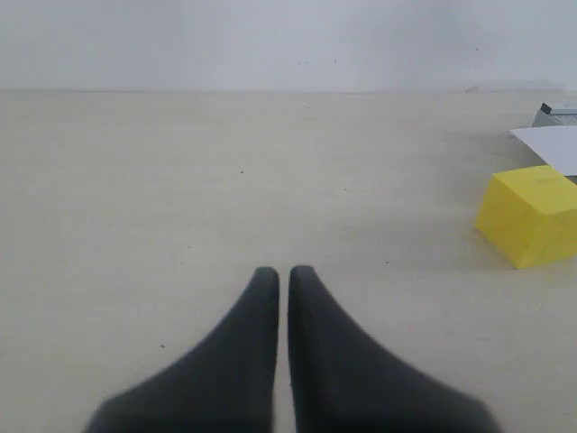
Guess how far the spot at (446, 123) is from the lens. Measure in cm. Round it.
61
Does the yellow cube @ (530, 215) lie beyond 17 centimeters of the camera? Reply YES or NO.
YES
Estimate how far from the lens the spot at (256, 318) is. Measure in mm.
86
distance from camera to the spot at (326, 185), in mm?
480
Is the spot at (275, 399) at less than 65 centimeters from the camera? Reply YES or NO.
YES
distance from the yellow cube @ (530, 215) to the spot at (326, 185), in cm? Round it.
20
